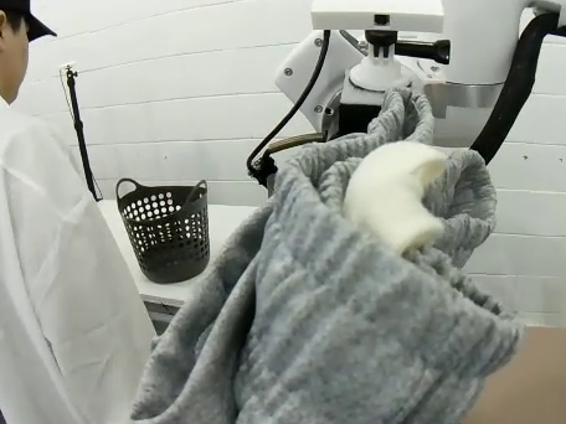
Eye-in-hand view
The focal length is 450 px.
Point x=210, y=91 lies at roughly 1.79 m from the camera.
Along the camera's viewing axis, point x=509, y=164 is 1.59 m out.
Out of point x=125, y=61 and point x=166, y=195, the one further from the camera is point x=125, y=61.
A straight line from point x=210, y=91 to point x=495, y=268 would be 1.40 m long.
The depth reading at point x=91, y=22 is 1.79 m.
